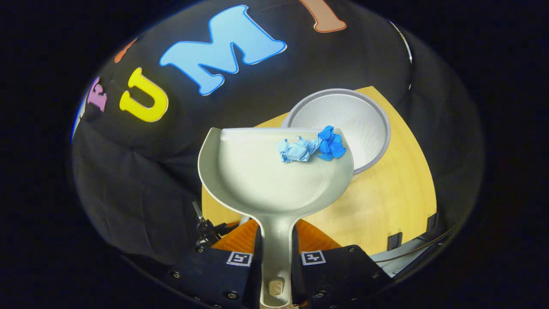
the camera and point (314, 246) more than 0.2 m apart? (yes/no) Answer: No.
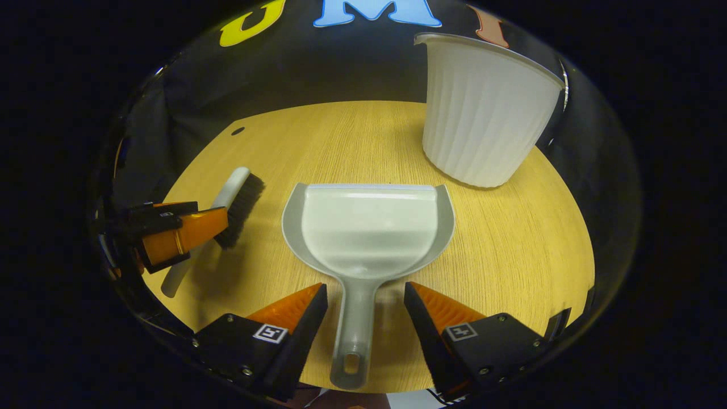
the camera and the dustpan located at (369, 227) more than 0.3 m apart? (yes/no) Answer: No.
